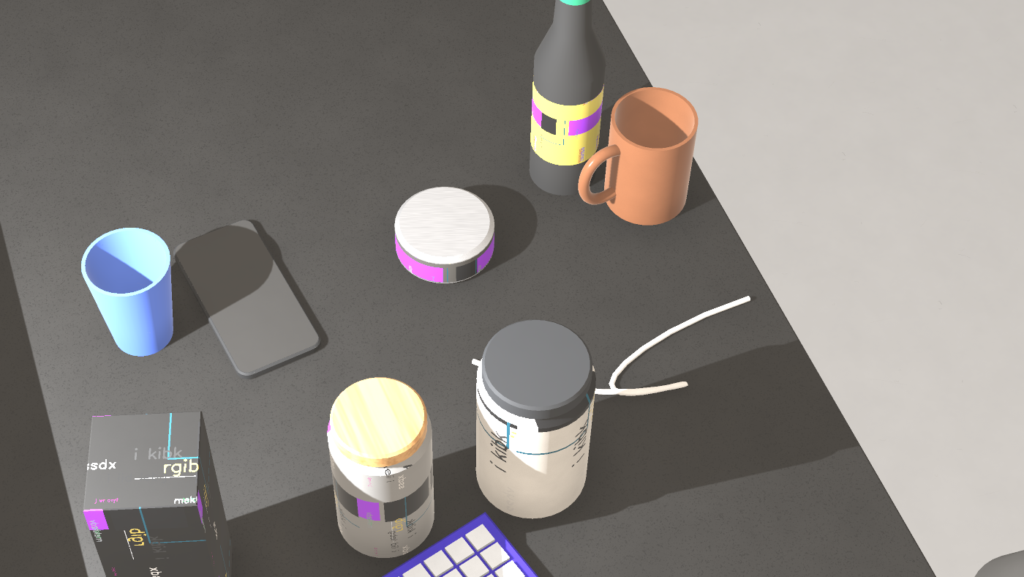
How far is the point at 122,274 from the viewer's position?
139.3 cm

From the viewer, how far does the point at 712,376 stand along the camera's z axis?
1402 mm

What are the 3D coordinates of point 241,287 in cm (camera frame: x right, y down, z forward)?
(-22.8, -0.1, 143.8)

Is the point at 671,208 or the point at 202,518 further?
the point at 671,208

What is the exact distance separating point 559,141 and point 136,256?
0.368 metres

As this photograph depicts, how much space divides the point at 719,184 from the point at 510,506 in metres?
1.310

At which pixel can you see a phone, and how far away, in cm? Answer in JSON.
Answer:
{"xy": [246, 299], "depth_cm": 143.0}

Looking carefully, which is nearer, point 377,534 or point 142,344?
point 377,534

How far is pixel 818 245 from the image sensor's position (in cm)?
247.0

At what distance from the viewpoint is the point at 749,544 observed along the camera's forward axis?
4.293 feet

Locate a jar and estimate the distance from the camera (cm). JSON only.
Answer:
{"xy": [534, 418], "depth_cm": 120.6}

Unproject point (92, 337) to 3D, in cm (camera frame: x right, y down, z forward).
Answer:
(-34.7, 4.0, 141.3)

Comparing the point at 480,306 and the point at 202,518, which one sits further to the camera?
the point at 480,306

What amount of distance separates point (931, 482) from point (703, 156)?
0.621 meters

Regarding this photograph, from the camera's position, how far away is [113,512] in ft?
3.621

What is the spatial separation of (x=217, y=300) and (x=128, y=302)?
11.2 cm

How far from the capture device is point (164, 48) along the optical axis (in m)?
1.618

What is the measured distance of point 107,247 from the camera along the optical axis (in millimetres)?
1365

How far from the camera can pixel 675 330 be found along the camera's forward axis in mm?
1426
